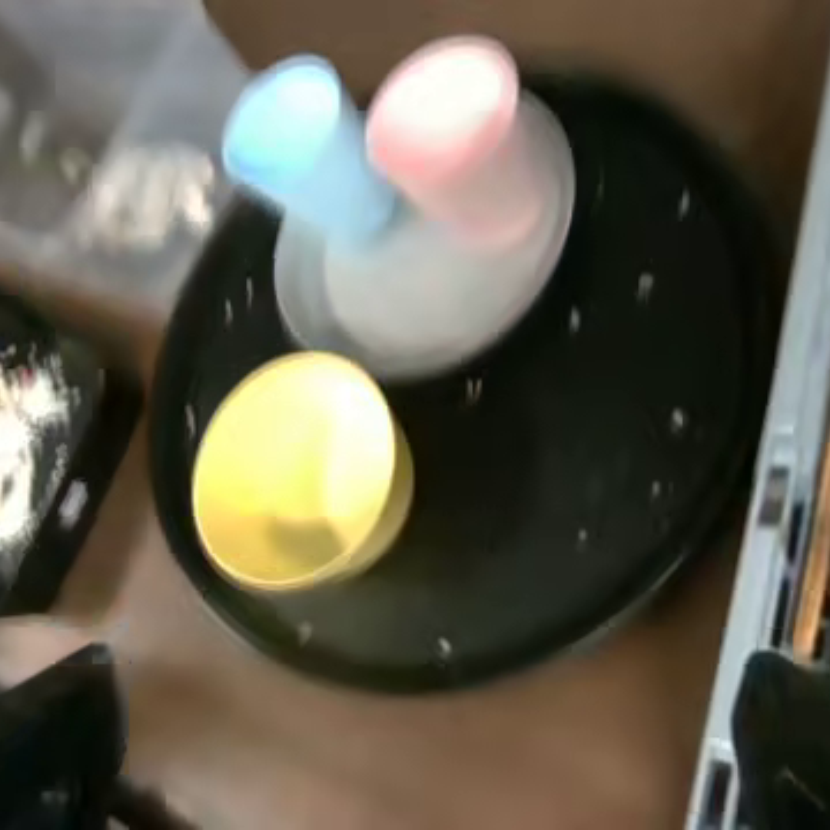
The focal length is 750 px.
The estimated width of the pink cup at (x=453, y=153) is 7.1 centimeters.
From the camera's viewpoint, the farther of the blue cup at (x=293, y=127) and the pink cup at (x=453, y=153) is the blue cup.
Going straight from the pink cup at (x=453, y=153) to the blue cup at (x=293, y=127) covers 11.8 centimeters.
